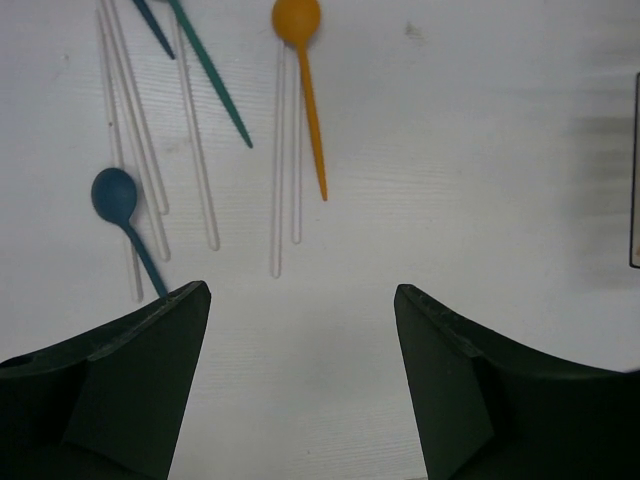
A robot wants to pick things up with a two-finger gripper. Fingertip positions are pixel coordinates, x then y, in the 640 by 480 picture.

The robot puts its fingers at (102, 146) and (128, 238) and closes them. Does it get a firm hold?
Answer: No

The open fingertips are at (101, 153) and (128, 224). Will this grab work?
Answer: No

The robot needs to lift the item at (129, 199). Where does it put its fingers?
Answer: [[70, 215], [165, 198]]

